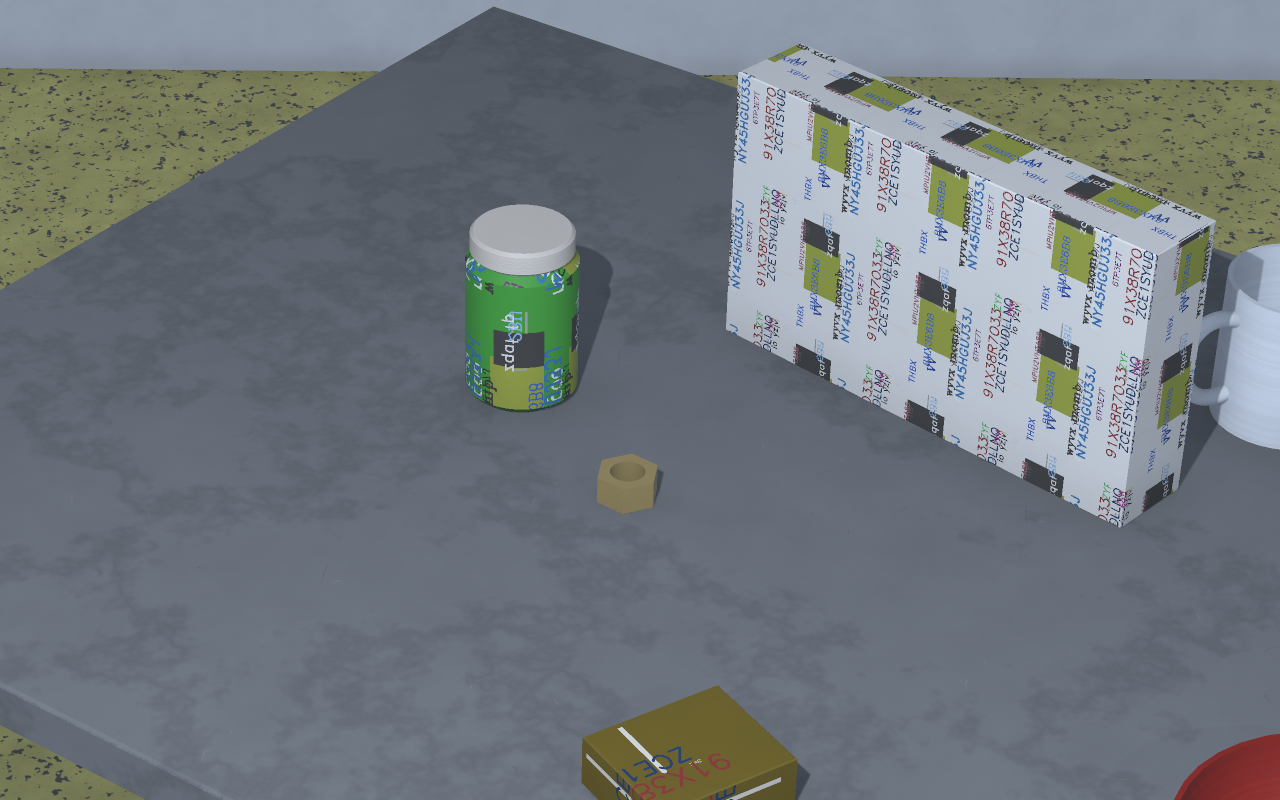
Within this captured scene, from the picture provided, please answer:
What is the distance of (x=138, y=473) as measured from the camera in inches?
71.91

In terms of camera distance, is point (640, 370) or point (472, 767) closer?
point (472, 767)

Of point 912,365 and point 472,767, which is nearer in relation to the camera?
point 472,767

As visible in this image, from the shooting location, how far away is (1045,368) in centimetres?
179.8

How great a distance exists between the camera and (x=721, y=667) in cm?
168.8

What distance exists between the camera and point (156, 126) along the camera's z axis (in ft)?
12.30

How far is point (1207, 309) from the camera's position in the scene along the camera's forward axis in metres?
2.01

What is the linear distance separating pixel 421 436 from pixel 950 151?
0.35m

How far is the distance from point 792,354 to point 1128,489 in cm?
24.7

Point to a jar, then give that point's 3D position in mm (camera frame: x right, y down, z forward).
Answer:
(522, 308), at (-68, -53, 1845)

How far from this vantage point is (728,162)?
215.9cm

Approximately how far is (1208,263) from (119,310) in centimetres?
67.2

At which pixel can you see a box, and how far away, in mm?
[967, 280], 1814 mm

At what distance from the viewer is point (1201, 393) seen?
1.88 metres

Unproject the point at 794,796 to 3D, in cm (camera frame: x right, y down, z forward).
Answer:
(7.7, 19.8, 159.1)

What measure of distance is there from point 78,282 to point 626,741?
594mm

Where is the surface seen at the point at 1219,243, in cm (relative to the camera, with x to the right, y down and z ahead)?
(65.0, -17.6, 358.3)

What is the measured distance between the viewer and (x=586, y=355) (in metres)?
1.95

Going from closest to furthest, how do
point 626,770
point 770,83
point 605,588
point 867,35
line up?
point 626,770 → point 605,588 → point 770,83 → point 867,35
